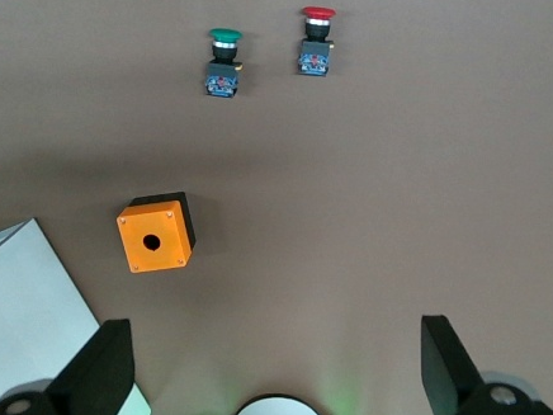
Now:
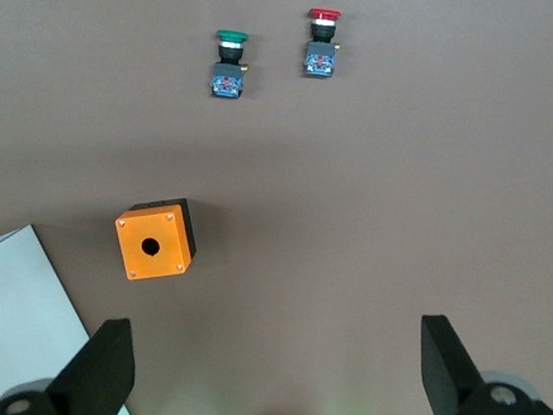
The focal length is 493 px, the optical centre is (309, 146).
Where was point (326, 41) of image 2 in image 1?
[320, 40]
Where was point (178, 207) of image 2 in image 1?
[177, 203]
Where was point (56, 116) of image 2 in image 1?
[53, 113]
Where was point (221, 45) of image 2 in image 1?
[214, 44]
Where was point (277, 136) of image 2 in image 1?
[272, 132]
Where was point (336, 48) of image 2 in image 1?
[331, 47]
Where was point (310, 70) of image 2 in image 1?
[304, 69]
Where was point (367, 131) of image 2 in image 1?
[361, 127]
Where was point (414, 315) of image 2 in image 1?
[405, 298]
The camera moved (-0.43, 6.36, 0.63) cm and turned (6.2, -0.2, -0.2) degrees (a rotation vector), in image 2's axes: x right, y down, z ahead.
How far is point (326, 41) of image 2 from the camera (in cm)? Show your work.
Match in image 1: (320, 40)
Lens distortion: small
Without the rotation = (320, 40) rotated by (-6.2, 0.2, 0.2) degrees = (322, 95)
Parallax in y = 95 - 41 = 54 px
Pixels from centre = 95 - 146 = -51 px
Depth = (focal length × move down - pixels from centre × move ahead) / parallax = (493 × 6.36 - (-51) × 0.63) / 54 = (3135.48 - (-32.13)) / 54 = 3167.61 / 54 = 58.7 cm
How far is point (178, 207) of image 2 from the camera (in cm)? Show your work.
Match in image 1: (177, 203)
Lens distortion: small
Without the rotation = (177, 203) rotated by (-6.2, 0.2, 0.2) degrees = (176, 257)
Parallax in y = 257 - 207 = 50 px
Pixels from centre = 257 - 146 = 111 px
Depth = (focal length × move down - pixels from centre × move ahead) / parallax = (493 × 6.36 - 111 × 0.63) / 50 = (3135.48 - 69.93) / 50 = 3065.55 / 50 = 61.3 cm
